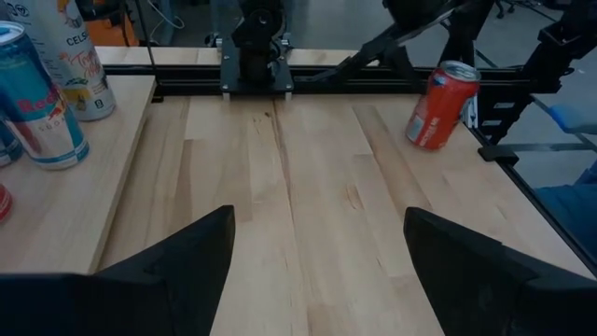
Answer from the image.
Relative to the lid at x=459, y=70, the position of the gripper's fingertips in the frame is lower.
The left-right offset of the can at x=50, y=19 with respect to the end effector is 26 centimetres left.
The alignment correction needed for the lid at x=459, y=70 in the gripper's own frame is 20 centimetres right and 5 centimetres up.
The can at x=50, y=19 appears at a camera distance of 30 centimetres.
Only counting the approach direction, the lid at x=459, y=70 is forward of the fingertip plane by 33 centimetres.
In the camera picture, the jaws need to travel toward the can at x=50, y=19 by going up.
